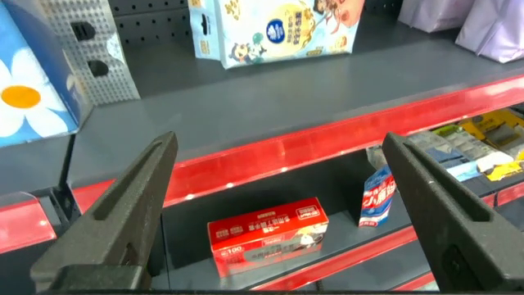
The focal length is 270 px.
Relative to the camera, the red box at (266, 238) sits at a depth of 0.52 m.
